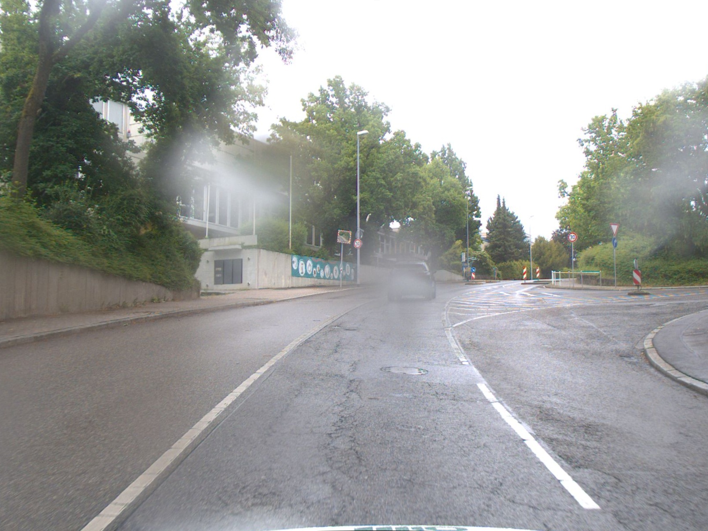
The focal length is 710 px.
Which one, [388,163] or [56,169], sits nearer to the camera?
[56,169]

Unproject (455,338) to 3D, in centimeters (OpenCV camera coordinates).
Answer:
(220, 150, 1538)

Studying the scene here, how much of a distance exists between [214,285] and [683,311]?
32.6 meters

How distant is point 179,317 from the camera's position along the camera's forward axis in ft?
67.0

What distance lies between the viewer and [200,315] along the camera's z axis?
21742mm

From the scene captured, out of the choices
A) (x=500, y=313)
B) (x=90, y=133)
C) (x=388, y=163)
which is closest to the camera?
(x=500, y=313)

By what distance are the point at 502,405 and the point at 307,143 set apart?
155 feet

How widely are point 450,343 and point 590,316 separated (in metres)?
7.10

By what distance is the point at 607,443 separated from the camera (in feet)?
21.7

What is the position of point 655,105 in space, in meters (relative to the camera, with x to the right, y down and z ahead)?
(19.18, -9.74, 44.96)

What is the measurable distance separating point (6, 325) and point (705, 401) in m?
13.5

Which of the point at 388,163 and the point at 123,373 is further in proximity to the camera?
the point at 388,163

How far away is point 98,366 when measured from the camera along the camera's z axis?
10.4 meters

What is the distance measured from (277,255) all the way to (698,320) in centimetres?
3406

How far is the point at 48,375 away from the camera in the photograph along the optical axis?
9.68 metres

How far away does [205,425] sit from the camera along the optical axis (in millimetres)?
6784

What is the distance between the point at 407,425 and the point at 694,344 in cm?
825

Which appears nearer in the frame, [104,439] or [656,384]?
[104,439]

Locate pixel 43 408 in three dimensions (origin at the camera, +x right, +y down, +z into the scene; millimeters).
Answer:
(-3208, 1403, 7474)

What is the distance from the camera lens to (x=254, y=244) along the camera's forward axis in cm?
4541

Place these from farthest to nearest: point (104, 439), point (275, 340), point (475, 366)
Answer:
1. point (275, 340)
2. point (475, 366)
3. point (104, 439)

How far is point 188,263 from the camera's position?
30569 millimetres

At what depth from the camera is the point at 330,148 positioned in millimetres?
57319
